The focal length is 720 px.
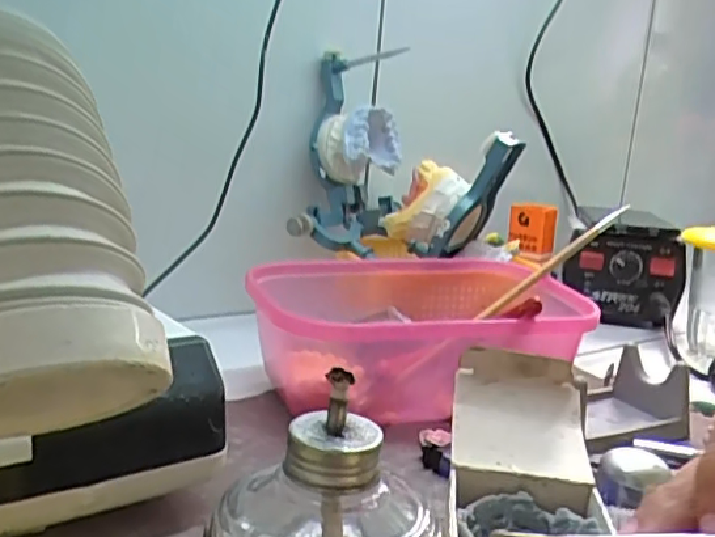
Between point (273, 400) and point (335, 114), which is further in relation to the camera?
point (335, 114)

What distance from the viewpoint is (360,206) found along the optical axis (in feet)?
1.95

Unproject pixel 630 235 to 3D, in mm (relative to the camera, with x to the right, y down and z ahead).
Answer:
(235, -29, 624)

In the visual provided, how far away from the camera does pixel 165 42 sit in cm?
77.3

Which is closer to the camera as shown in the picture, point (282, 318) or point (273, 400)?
point (282, 318)

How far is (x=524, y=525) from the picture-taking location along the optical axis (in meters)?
0.27

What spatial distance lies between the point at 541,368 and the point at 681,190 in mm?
838

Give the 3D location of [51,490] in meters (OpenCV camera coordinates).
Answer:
(-0.103, 0.075, 0.245)

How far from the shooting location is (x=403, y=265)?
0.47 metres

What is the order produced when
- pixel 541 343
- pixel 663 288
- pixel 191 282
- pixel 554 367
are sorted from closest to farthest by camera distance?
pixel 554 367, pixel 541 343, pixel 663 288, pixel 191 282

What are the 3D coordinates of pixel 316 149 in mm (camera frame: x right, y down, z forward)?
(-32, -92, 563)

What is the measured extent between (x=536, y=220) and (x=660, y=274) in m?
0.12

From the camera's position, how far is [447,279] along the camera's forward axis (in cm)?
49.1

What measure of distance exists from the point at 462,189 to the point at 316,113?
0.15 m

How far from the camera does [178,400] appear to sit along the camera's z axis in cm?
27.2

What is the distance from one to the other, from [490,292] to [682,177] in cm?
64.8

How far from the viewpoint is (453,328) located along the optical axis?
0.37 metres

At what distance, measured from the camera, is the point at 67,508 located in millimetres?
250

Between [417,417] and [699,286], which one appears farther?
[699,286]

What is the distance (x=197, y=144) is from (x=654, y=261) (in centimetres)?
59.2

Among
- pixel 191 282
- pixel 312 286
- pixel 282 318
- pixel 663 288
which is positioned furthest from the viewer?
pixel 191 282

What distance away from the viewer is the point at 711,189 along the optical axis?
1.10 metres

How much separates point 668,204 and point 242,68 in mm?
645
